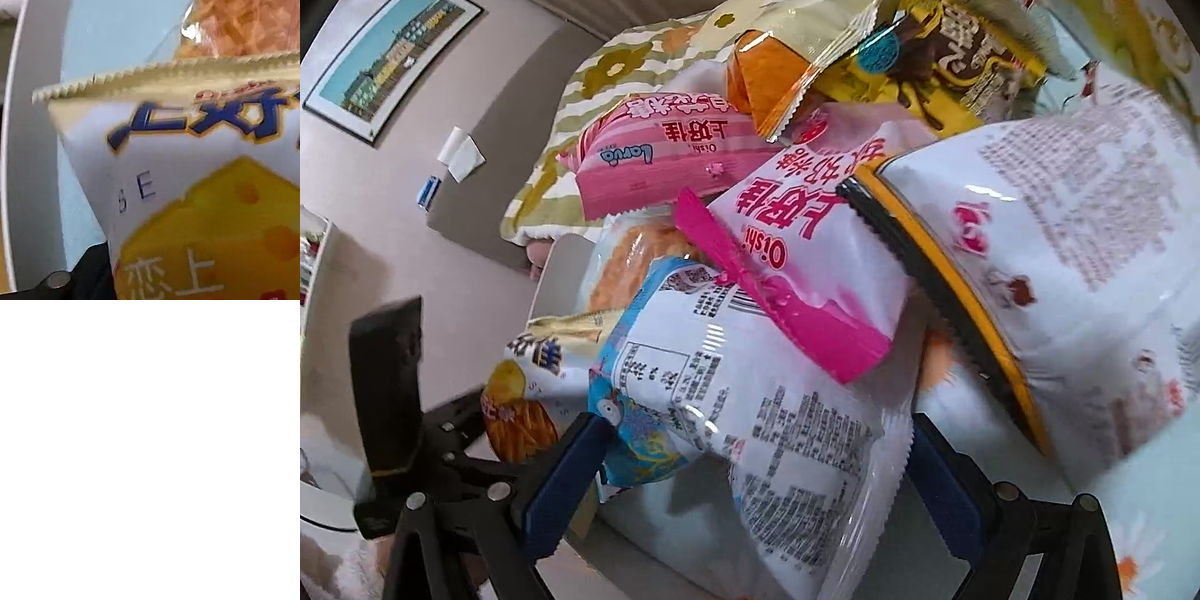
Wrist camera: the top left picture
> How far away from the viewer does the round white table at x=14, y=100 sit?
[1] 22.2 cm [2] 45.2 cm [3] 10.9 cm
3
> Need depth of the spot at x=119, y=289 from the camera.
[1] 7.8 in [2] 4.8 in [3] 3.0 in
3
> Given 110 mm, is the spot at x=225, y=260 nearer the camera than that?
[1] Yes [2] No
1
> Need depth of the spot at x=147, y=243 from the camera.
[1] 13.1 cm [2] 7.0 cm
2
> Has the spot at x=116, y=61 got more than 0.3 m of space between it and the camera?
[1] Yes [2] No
2
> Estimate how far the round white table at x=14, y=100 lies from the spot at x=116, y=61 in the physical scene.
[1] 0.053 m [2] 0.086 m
1
